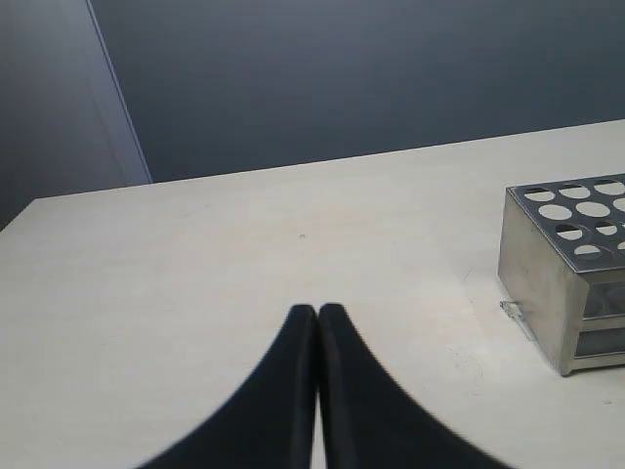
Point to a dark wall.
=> (391, 79)
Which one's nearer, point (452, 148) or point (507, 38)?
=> point (452, 148)
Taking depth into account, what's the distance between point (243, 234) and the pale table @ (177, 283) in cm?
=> about 10.0 centimetres
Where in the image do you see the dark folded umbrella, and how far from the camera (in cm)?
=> no dark folded umbrella in this image
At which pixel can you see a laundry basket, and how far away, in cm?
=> no laundry basket visible
